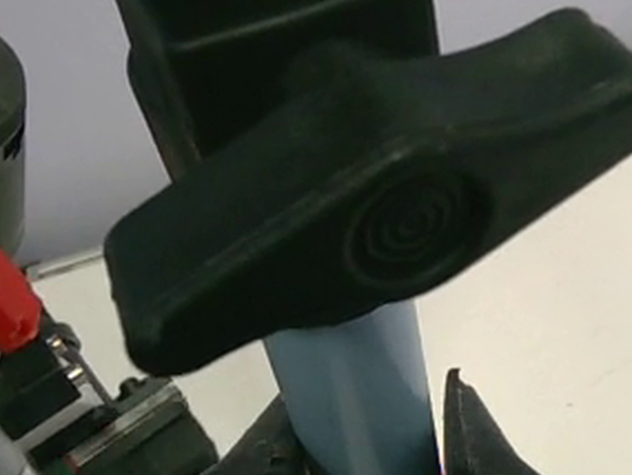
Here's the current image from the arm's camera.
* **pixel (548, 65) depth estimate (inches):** 3.3
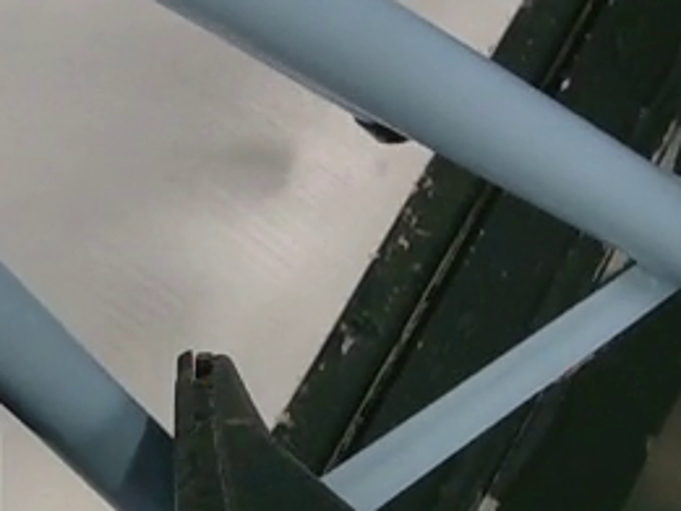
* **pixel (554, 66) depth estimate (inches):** 19.1
